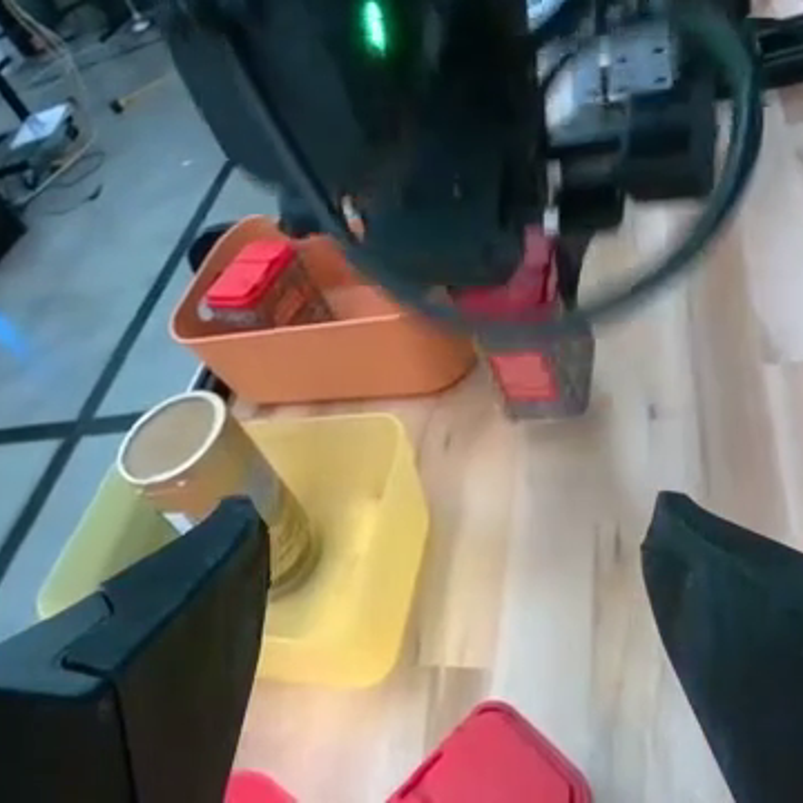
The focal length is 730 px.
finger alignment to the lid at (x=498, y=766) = Right 2.5cm, down 13.0cm.
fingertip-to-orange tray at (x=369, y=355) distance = 34.3cm.
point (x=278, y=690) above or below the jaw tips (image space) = Below.
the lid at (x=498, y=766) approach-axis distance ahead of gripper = 8.0cm.
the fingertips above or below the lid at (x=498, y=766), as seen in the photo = Above.
